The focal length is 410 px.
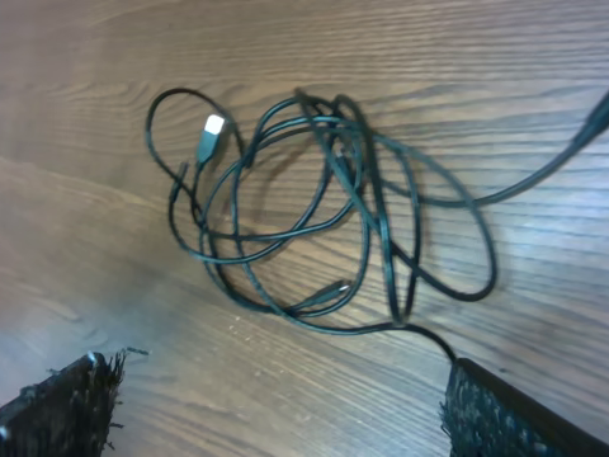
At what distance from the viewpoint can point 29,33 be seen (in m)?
0.628

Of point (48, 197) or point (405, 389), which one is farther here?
point (48, 197)

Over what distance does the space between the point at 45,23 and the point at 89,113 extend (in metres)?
0.223

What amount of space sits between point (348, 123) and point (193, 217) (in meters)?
0.176

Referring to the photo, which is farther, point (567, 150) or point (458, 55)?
point (458, 55)

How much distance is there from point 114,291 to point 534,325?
404 millimetres

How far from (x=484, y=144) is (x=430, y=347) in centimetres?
13.2

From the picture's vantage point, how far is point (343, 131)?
0.292m

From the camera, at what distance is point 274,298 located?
1.093ft

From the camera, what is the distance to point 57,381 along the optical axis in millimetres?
73

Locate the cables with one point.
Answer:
(360, 191)

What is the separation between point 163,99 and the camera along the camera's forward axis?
16.97 inches

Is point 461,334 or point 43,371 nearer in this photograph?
point 461,334

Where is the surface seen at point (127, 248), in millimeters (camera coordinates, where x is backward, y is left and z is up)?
(-444, 195, -22)

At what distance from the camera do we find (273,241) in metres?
0.339

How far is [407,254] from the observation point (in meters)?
0.277

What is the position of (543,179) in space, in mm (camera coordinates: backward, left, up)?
(-239, -136, 28)

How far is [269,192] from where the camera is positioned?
344 mm
